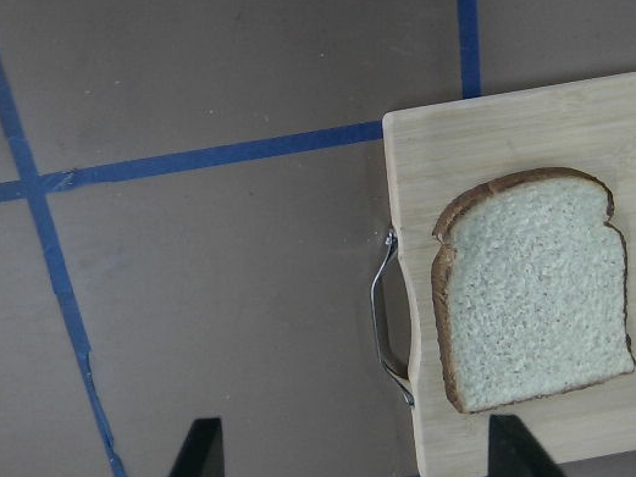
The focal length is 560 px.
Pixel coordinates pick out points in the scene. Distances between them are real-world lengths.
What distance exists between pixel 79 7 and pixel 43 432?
25.1 centimetres

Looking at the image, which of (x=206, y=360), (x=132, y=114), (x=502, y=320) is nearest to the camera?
(x=132, y=114)

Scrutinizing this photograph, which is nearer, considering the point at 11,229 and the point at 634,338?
the point at 11,229

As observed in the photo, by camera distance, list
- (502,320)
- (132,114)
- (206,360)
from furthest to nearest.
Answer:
(206,360) → (502,320) → (132,114)

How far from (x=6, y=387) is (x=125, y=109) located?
7.28 inches

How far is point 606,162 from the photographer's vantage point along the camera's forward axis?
0.991 ft

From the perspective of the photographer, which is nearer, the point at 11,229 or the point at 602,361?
the point at 11,229

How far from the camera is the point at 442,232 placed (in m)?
0.296

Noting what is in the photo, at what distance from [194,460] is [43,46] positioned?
23.3 centimetres

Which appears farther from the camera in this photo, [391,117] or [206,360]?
[206,360]

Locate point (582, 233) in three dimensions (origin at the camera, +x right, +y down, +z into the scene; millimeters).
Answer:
(141, -3, 300)

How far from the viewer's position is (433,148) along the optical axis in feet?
0.958

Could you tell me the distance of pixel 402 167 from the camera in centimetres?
29.4

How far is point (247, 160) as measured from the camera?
0.301 metres

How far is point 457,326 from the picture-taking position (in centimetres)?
31.4

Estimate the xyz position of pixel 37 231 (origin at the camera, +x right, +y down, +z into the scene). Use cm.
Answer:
(-15.3, -0.4, 30.6)

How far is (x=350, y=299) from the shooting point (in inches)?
13.15

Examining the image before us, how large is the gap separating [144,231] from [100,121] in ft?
0.204

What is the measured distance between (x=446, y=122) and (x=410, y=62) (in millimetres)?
36

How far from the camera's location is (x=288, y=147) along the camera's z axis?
30.0cm

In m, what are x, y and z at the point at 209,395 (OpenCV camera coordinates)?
(-0.067, 0.097, 0.349)

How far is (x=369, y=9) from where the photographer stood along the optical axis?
28.0 centimetres

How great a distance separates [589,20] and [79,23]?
0.256 metres
